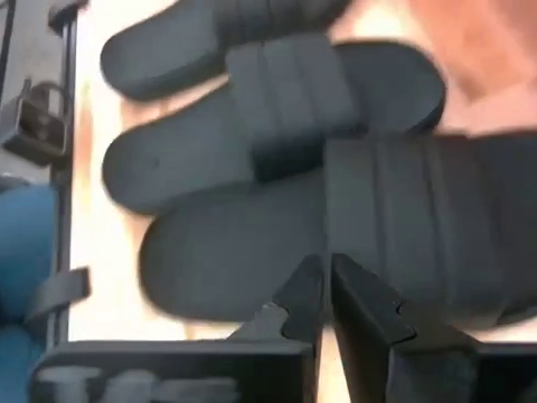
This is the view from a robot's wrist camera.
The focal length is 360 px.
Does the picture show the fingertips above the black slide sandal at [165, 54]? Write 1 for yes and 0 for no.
0.

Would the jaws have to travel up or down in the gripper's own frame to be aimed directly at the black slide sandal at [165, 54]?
You'd move up.

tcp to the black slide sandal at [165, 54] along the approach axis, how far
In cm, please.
Something like 23.0 centimeters.

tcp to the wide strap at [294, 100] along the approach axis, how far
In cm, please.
Something like 11.6 centimeters.

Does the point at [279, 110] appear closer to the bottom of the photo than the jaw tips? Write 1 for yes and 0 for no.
0.

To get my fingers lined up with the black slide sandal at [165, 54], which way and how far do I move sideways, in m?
0.115 meters left or so.

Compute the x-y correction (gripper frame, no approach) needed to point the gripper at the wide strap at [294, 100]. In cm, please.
Move 0.8 centimeters left and 3.8 centimeters up.

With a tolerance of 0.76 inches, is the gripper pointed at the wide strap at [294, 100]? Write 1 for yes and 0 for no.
0

